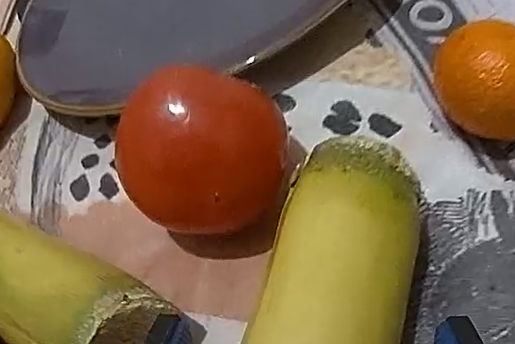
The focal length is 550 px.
**If the small mandarin at 495,78 gets towed away from the middle of the image, which side goes last, left or right?**
Left

**Does nudging the red tomato at 199,149 on its right side, as the camera sees it, move it farther or closer, relative to the small mandarin at 495,78?**
Farther

